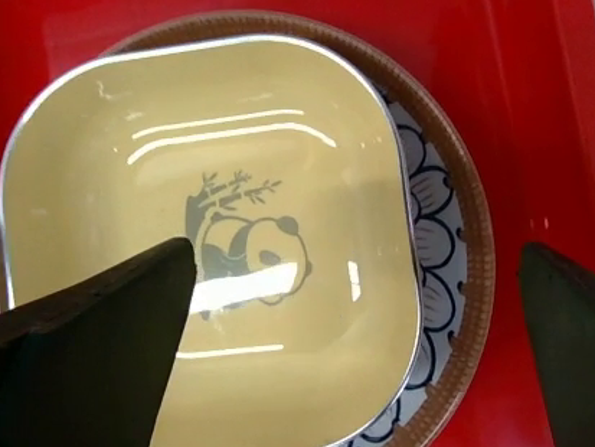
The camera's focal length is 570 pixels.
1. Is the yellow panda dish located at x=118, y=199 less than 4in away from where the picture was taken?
No.
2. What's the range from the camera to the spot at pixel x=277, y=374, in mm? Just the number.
223
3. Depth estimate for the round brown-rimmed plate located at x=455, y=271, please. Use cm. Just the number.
22.0
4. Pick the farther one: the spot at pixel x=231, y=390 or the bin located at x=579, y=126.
spot at pixel x=231, y=390
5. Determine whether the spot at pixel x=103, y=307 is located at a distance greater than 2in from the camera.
Yes.
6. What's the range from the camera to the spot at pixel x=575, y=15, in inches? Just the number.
6.6
